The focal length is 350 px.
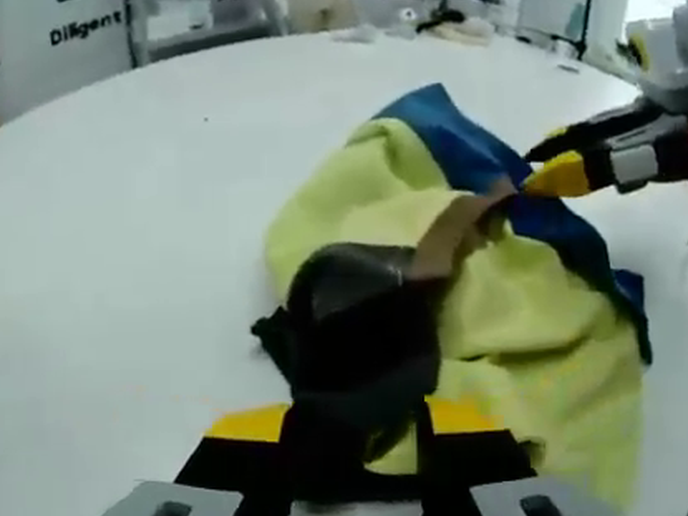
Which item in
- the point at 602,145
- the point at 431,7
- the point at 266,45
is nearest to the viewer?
the point at 602,145

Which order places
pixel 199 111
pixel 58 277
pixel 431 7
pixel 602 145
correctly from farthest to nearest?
pixel 431 7 → pixel 199 111 → pixel 58 277 → pixel 602 145

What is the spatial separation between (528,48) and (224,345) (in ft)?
5.604

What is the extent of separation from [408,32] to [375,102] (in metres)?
0.775

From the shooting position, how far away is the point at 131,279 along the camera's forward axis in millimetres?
206

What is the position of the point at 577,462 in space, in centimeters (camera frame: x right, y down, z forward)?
(11.3, 10.2, 12.3)

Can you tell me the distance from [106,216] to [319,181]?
0.195m

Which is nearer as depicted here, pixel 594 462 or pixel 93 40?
pixel 594 462

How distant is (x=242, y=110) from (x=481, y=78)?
19.50 inches

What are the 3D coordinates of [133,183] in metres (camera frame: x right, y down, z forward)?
(-0.204, -0.070, 0.292)

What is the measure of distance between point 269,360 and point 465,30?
1.345m

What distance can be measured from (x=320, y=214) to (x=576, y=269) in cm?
15.9

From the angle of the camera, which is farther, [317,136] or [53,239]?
[317,136]

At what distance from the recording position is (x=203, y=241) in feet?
0.773

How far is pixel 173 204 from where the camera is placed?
0.266m

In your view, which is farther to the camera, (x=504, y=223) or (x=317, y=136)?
(x=317, y=136)

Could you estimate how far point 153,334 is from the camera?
177mm

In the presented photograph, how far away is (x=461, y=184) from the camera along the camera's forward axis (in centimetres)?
23.1

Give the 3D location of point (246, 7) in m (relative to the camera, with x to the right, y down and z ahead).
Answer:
(-0.765, -1.900, 2.126)

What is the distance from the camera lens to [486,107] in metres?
0.475

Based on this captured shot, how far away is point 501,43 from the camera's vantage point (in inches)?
47.29

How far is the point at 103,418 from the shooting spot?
13.6 cm

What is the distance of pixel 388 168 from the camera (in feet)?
0.710
